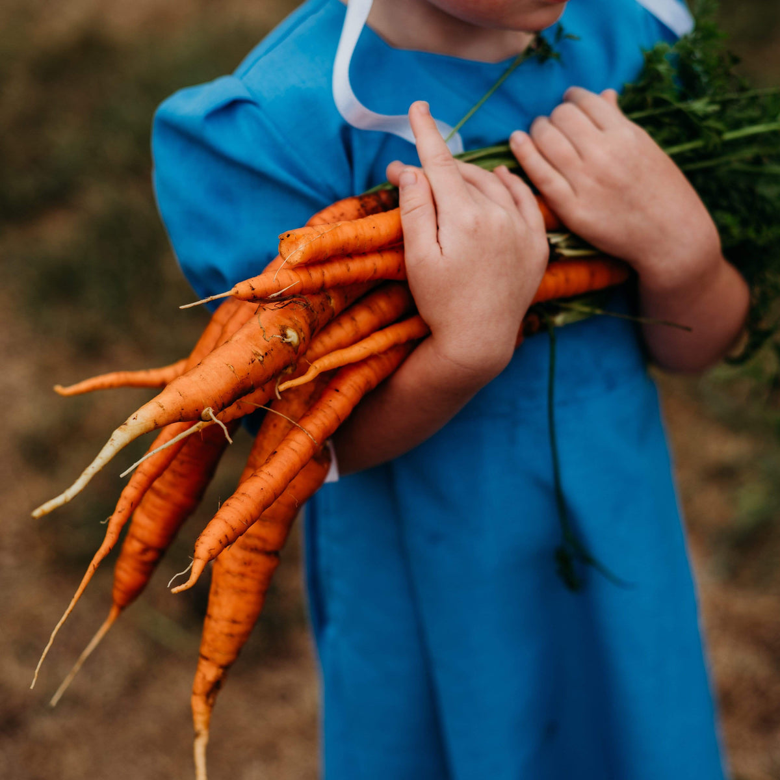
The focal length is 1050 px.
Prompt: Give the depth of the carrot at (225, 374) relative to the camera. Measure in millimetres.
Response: 447

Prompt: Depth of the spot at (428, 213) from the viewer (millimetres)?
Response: 455

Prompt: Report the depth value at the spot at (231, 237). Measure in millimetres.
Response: 502

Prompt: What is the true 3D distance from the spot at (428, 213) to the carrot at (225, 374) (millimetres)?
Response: 111

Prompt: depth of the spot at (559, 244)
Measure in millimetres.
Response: 509

